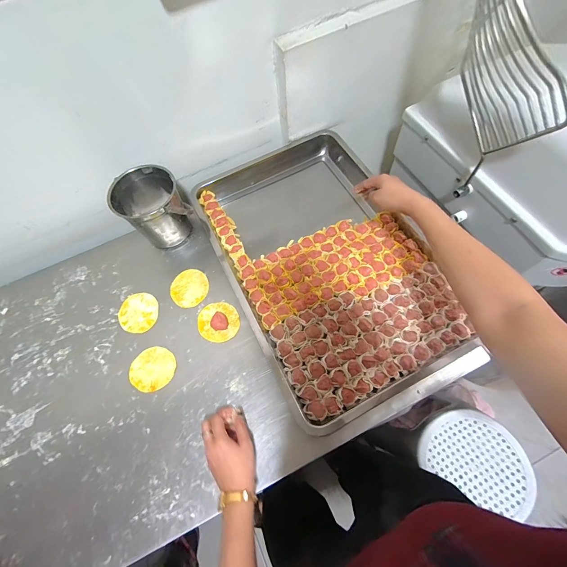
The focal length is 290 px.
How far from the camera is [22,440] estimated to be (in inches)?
20.32

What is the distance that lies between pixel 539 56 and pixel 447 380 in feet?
1.612

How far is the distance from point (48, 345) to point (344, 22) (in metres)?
0.869

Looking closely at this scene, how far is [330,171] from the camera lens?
743mm

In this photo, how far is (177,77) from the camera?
0.542m

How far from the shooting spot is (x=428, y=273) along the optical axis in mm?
556

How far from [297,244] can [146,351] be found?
1.218 ft

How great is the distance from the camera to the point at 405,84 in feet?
2.357

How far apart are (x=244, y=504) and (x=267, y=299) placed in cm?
31.8

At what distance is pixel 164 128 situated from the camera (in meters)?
0.597

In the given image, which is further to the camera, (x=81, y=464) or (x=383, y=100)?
(x=383, y=100)

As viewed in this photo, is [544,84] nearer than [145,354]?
Yes

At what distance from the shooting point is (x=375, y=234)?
0.608 meters

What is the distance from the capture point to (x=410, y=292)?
548mm

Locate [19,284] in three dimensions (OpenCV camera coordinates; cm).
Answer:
(-60.4, 0.2, 66.2)

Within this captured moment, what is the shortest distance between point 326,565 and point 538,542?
0.693 metres

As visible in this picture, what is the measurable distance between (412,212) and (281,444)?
1.424 feet

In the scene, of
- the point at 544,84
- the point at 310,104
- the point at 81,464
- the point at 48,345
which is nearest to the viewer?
the point at 544,84

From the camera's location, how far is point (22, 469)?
502mm

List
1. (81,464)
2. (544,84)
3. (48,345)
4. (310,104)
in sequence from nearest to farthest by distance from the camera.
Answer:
(544,84) < (81,464) < (48,345) < (310,104)

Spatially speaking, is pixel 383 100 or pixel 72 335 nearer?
pixel 72 335

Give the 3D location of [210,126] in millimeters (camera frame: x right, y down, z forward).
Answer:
(-161, -346, 637)

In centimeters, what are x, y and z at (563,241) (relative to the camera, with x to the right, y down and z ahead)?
(49.5, -7.5, 51.2)
